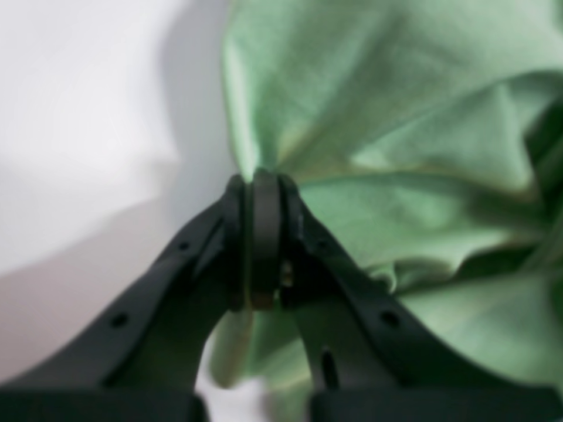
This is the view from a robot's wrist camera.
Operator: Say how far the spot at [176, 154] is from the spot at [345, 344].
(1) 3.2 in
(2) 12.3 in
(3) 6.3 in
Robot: 1
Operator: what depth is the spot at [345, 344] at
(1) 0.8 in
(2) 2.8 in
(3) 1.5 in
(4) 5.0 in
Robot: 2
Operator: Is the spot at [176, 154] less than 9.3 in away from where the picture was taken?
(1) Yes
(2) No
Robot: 1
